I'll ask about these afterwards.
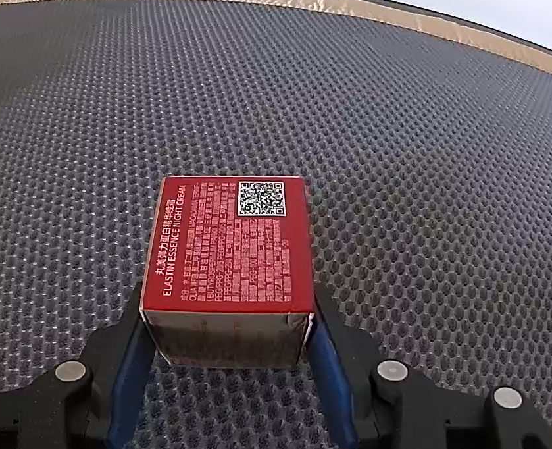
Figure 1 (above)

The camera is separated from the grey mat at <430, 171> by 8 inches.
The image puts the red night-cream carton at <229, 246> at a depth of 4 inches.
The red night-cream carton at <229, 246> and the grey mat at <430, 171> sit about 6 inches from each other.
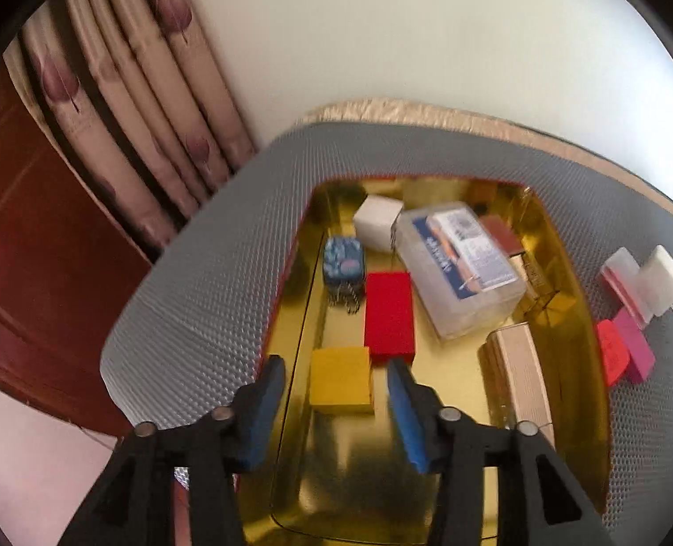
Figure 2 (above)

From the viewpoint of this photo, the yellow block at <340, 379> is 5 inches away.
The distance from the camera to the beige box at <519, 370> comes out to 5 inches.
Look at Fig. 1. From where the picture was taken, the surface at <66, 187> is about 7 inches away.
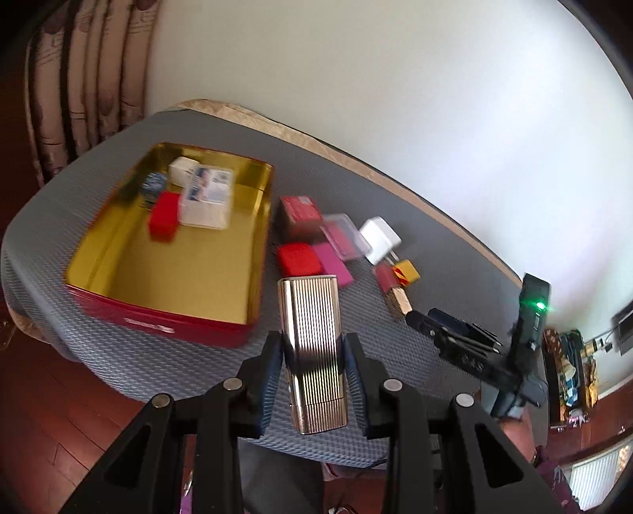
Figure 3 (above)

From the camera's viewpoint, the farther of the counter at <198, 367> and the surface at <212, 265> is the surface at <212, 265>.
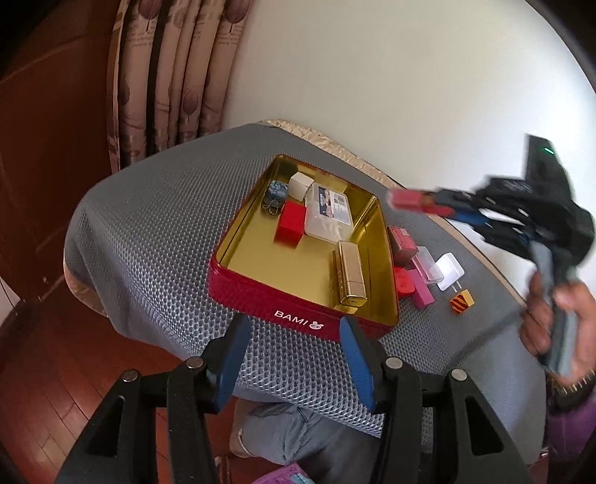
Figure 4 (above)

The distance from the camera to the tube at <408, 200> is 8 inches.
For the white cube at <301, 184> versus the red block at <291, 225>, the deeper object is the white cube.
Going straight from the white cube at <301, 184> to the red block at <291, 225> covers 3 inches.
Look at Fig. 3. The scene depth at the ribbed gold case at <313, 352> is 4 inches.
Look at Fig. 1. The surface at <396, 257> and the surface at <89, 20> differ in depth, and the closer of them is the surface at <396, 257>.
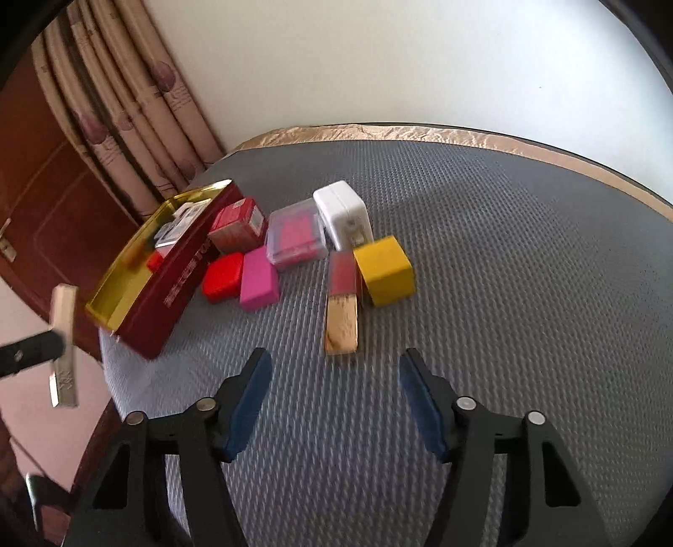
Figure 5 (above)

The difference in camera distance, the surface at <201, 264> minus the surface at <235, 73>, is -9 inches.
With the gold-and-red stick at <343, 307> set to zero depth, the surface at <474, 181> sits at 3 inches.
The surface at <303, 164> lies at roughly 14 inches from the camera.
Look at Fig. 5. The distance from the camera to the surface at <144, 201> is 26 inches.
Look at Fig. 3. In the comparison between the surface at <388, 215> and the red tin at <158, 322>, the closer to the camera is the red tin at <158, 322>.
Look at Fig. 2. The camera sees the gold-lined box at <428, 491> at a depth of 4 inches.
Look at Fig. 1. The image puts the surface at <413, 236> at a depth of 7 inches.
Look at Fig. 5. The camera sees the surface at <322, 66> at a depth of 15 inches.
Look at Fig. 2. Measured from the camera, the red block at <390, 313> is 6 inches away.
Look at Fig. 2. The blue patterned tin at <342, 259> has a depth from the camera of 7 inches.
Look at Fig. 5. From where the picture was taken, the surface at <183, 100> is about 23 inches away.
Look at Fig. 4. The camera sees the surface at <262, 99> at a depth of 24 inches.
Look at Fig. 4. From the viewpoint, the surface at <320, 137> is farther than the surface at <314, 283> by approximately 12 inches.
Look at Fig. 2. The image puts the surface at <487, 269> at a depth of 6 inches.
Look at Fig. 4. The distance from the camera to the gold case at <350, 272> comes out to 10 inches.
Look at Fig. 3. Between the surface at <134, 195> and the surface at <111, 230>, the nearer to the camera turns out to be the surface at <111, 230>.
